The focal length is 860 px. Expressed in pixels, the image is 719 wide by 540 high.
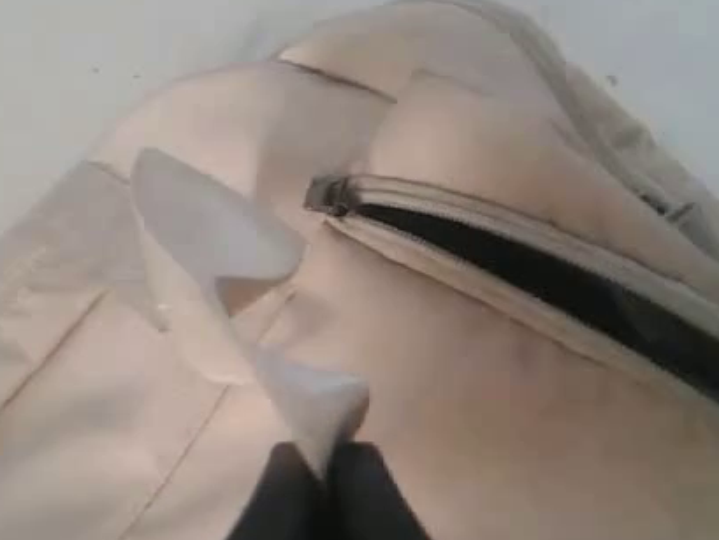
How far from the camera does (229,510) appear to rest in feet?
0.993

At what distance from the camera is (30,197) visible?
16.74 inches

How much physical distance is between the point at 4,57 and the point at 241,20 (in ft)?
0.427

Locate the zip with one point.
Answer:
[595,306]

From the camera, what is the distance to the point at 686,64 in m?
0.463

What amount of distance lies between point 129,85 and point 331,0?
0.120 m

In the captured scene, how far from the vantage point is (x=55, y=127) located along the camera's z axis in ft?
1.454

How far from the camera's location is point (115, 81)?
45.5cm

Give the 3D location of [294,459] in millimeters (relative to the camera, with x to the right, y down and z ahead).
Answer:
(-8, 24, 109)

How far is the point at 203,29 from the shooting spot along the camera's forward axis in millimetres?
469

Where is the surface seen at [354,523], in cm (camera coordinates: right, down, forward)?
(-0.1, 2.7, 9.3)

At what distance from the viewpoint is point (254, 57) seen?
462 millimetres

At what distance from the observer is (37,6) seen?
1.564ft
